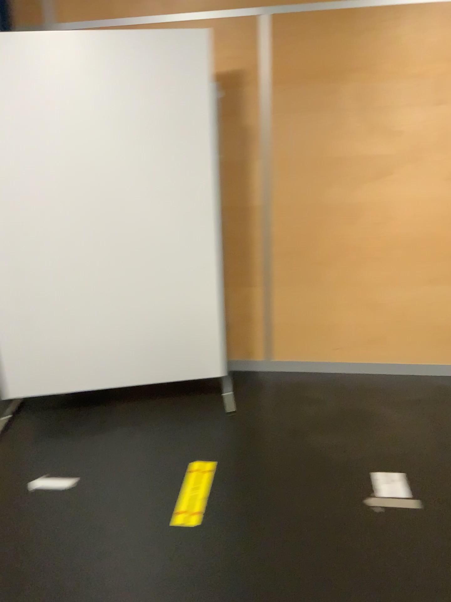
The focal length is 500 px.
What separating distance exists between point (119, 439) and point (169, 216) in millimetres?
1170

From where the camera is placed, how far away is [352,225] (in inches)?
114

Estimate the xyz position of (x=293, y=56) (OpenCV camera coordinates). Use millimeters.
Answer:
(367, -1262, 2660)

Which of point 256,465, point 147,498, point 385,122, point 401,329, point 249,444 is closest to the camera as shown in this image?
point 147,498

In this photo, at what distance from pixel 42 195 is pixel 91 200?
0.24m

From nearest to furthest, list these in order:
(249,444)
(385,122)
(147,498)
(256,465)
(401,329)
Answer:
(147,498) < (256,465) < (249,444) < (385,122) < (401,329)

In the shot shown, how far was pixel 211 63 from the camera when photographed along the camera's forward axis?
7.87 feet

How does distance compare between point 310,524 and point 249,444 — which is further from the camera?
point 249,444

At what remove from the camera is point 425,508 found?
6.53 feet

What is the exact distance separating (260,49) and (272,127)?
0.40m

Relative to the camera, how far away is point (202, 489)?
2.16 m

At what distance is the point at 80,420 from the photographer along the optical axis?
2.74m

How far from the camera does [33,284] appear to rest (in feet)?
8.40

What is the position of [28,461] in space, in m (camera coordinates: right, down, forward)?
(-0.95, 0.80, 2.41)

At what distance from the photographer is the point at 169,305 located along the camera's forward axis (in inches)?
108

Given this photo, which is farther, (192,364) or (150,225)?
(192,364)

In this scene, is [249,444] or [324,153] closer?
[249,444]

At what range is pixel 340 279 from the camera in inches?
118

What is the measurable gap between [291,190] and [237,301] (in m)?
0.73

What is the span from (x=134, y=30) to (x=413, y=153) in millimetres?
1559

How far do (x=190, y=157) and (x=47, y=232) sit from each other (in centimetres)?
81

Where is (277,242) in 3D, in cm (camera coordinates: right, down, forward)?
(31, -31, 298)

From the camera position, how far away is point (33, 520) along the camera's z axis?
2035 millimetres
